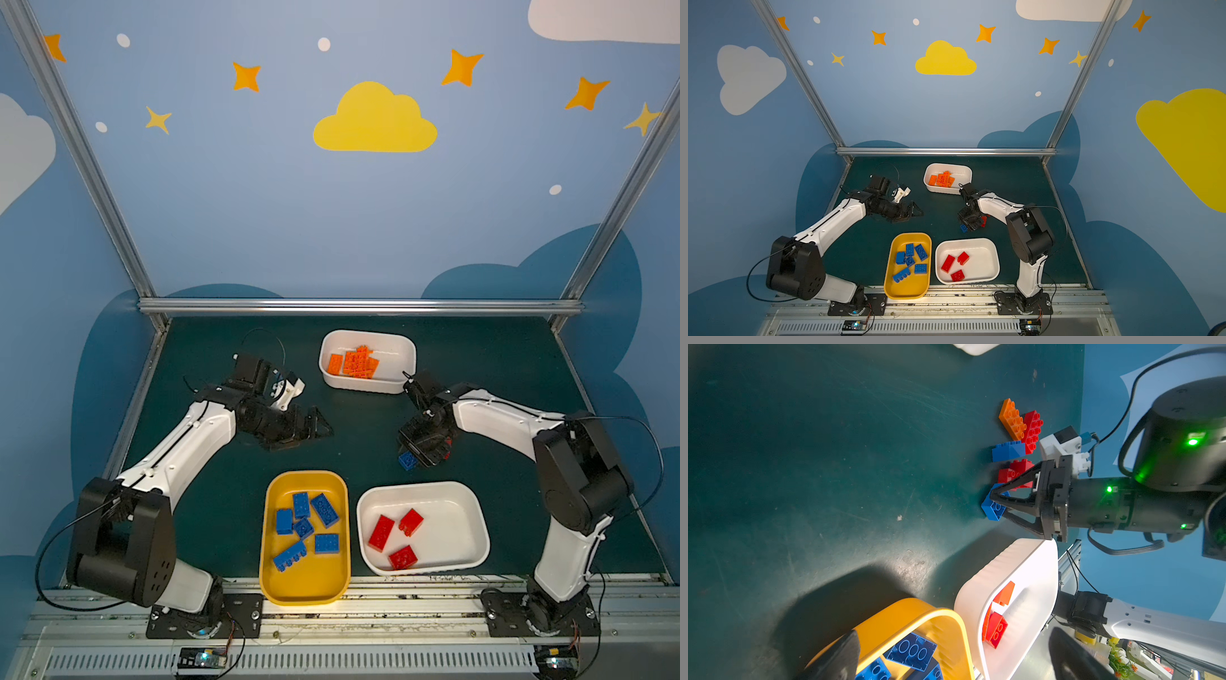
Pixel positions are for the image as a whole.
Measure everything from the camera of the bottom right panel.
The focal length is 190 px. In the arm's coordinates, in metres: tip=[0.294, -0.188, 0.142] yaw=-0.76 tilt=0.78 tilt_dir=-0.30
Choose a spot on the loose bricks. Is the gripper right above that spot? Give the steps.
Loose bricks: pixel (1011, 451)
Where the gripper would land: (865, 565)
Error right in the image ≈ 0.205 m
Error up in the image ≈ 0.126 m
Image right, in the arm's axes = (cos(yaw), sin(yaw)) = (cos(-0.76), sin(-0.76)) = (0.725, -0.689)
Image up, in the arm's axes = (-sin(yaw), cos(yaw)) = (0.689, 0.725)
Move = error right × image right + error up × image up = 0.205 × (0.725, -0.689) + 0.126 × (0.689, 0.725) = (0.235, -0.050) m
New position = tip + move = (0.294, -0.188) + (0.235, -0.050) = (0.529, -0.238) m
Distance to move = √(0.235² + (-0.050)²) = 0.240 m
Lined up (within 0.02 m)? 0.240 ≥ 0.02, so no
